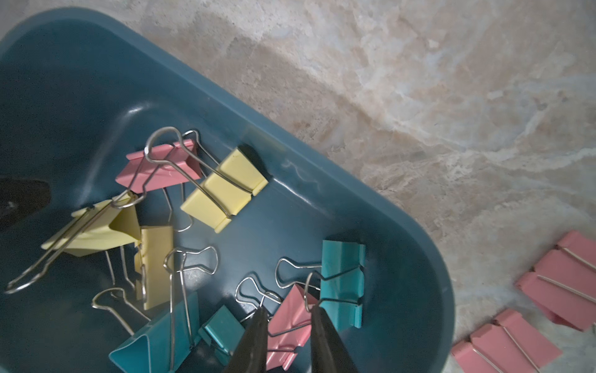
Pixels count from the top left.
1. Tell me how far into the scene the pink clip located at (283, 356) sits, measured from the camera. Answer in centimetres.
About 14.2 cm from the camera.
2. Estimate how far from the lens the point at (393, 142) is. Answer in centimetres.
I'd say 15.0 cm.
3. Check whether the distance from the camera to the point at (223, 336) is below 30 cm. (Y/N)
Y
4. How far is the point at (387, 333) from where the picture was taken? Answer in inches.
Depth: 4.5 in.
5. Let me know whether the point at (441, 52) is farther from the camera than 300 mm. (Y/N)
N
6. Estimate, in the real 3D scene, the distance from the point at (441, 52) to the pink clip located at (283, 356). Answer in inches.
roughly 8.9 in
